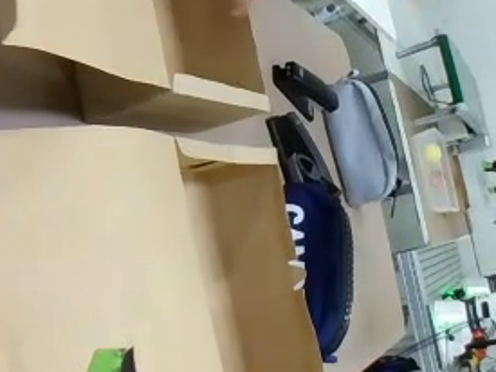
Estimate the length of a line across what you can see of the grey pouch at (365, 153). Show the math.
True size: about 22.4 cm
Edge pixels: (346, 78), (378, 200)
Apparent size = sqrt((378 - 346)^2 + (200 - 78)^2) = 126 px
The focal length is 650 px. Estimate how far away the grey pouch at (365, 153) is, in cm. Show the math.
Distance from the camera = focal length * true size / apparent size = 650 * 22.4 / 126 = 115.6 cm
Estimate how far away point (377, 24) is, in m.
1.684
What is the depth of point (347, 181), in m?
1.086
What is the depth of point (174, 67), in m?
0.651
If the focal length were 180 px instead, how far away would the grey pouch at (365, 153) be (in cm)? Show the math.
Distance from the camera = focal length * true size / apparent size = 180 * 22.4 / 126 = 32.0 cm
